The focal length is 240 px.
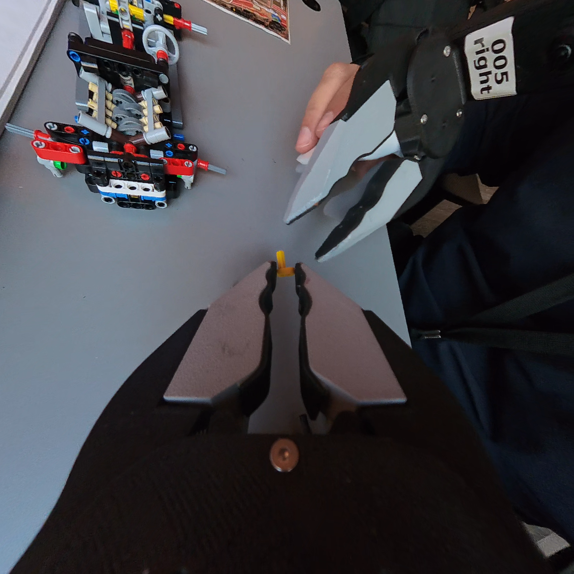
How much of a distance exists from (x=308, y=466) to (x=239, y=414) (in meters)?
0.030

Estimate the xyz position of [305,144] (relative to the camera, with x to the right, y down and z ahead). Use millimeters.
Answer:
(14, -107, 181)

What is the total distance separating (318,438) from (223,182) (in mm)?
213

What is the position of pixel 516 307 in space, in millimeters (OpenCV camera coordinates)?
(191, 17, 200)

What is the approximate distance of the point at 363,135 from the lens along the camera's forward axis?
0.471 feet

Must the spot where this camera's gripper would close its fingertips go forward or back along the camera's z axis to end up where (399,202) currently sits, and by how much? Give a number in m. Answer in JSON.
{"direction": "forward", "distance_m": 0.021}

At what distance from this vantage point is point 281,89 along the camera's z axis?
11.21 inches

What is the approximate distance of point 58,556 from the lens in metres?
0.039

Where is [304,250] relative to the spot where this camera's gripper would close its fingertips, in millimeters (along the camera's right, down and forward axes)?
(16, -18, 69)

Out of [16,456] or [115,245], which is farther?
[115,245]

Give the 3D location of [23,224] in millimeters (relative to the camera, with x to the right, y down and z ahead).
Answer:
(-161, -38, 147)

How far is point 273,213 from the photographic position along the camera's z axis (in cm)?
22.1

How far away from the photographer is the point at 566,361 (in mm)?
178

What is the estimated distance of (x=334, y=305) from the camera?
97 mm

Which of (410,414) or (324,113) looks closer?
(410,414)

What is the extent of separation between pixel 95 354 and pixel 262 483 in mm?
142

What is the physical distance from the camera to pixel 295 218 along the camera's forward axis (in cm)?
14.4

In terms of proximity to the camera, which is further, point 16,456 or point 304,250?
point 304,250

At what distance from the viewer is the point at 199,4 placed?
28.0 centimetres

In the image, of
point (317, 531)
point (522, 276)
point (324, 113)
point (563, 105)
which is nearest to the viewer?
point (317, 531)

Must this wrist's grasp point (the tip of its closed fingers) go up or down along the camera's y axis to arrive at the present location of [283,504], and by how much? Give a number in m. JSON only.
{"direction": "down", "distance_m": 0.054}

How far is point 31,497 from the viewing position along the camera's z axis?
0.113 meters

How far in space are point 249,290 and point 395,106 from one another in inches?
5.83

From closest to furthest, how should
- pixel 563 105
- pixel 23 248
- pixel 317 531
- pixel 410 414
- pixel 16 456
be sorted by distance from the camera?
pixel 317 531 → pixel 410 414 → pixel 16 456 → pixel 23 248 → pixel 563 105

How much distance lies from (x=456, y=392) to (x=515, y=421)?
0.150 ft

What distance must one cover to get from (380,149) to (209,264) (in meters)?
0.150

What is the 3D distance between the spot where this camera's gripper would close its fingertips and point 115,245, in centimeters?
11.7
